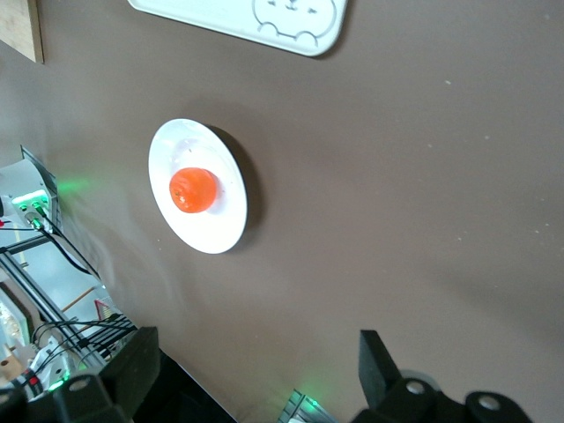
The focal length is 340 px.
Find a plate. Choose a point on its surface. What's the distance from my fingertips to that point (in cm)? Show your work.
Where the fingertips would meet: pixel (261, 337), depth ~ 16.4 cm
Plate: pixel (204, 231), depth ~ 59.2 cm
Ahead = object depth - fingertip depth = 59.2 - 16.4 = 42.8 cm
Right of the fingertips ~ -12.7 cm
Down from the fingertips ~ -2.8 cm
Distance = sqrt(ahead**2 + right**2 + down**2) = sqrt(42.8**2 + (-12.7)**2 + (-2.8)**2) = 44.7 cm
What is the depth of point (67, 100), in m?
0.753
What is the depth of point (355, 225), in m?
0.439
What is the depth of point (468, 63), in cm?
31.5
